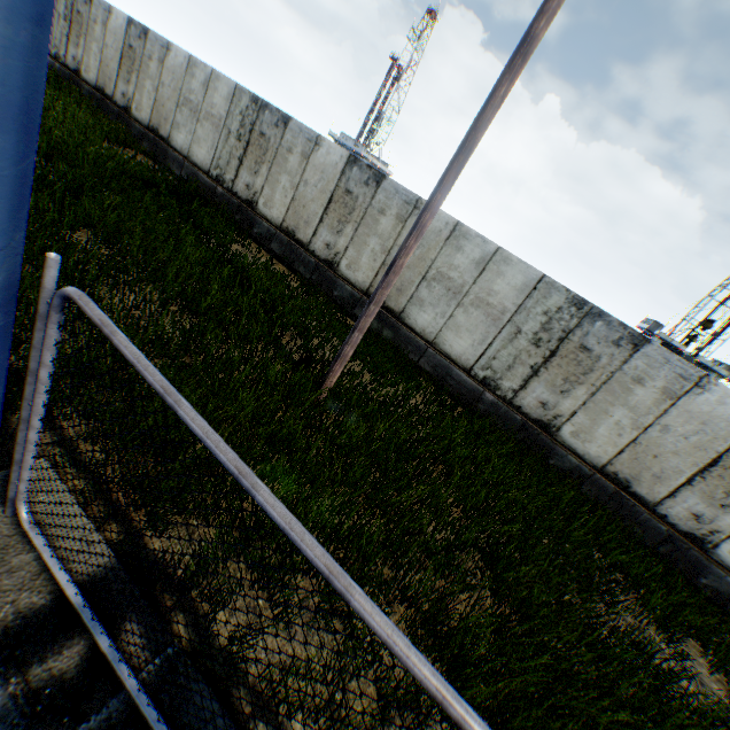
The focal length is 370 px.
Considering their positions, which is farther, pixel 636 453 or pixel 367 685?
pixel 636 453

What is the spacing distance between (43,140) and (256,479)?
11723 millimetres

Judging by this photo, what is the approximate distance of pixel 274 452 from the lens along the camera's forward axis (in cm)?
455

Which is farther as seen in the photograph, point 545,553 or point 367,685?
point 545,553

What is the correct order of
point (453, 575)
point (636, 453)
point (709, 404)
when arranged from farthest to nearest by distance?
point (636, 453) > point (709, 404) > point (453, 575)

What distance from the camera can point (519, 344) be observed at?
29.1ft

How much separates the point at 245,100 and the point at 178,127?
3.22m

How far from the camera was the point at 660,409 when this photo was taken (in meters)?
7.77

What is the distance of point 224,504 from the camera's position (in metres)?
4.01

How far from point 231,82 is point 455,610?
14.9m

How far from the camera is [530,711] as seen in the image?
343 cm

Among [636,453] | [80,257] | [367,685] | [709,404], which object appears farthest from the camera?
[636,453]

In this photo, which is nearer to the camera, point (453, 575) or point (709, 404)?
point (453, 575)

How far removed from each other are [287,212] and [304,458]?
9.03m

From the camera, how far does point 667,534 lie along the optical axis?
8.02 m

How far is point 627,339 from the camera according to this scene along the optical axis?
785 centimetres

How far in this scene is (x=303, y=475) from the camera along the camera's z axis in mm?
4523

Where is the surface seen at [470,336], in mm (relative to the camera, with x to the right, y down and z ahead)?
(2673, -721, 9377)

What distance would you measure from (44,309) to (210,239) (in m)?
8.39

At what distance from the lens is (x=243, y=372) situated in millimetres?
5510

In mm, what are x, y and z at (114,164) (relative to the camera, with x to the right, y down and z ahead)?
(-6639, -5299, 9704)

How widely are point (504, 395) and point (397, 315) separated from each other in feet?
11.5

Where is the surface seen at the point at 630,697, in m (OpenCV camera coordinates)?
(3.08, 3.86, 4.27)
